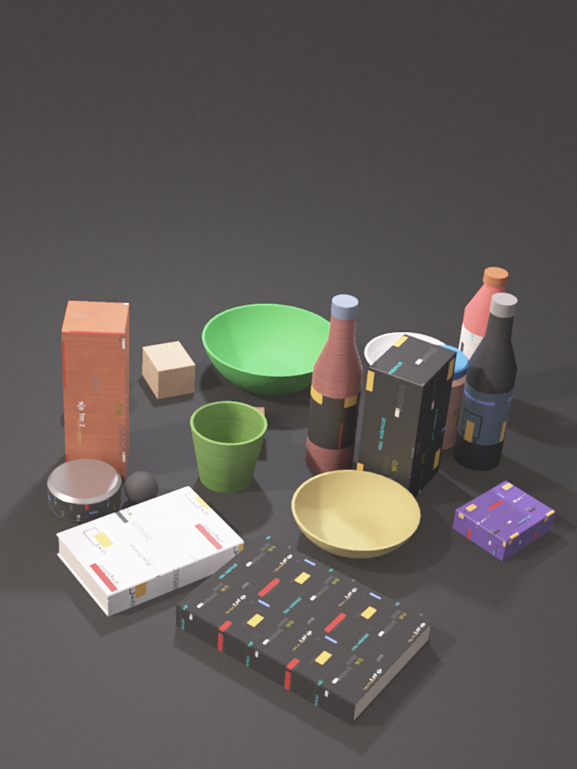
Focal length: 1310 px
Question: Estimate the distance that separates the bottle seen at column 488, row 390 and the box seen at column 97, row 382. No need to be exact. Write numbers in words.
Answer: forty-seven centimetres

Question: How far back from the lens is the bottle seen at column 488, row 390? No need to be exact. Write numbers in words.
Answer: one hundred fifty-nine centimetres

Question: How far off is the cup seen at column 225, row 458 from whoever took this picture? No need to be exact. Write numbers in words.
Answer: one hundred fifty-four centimetres

